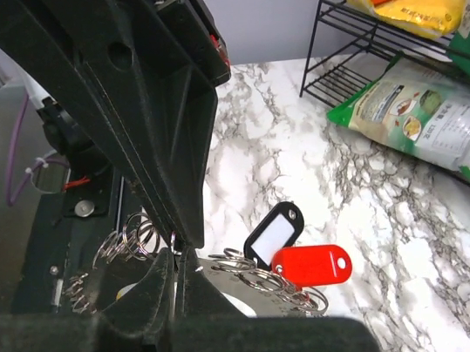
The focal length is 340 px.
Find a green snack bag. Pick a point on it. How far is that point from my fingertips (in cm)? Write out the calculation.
Where the fingertips would meet: pixel (179, 256), depth: about 14.9 cm
Green snack bag: pixel (412, 111), depth: about 45.6 cm
Forward = object depth - fingertip depth = 45.6 - 14.9 = 30.7 cm
Right of the fingertips: about 30.2 cm
Down from the fingertips: about -15.4 cm
Distance = sqrt(forward^2 + right^2 + down^2) = sqrt(30.7^2 + 30.2^2 + (-15.4)^2) = 45.7 cm
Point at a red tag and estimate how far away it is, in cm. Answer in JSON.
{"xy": [317, 270], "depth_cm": 17.5}
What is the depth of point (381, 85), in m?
0.492
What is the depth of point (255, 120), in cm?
59.5
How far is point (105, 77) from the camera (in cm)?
12.0
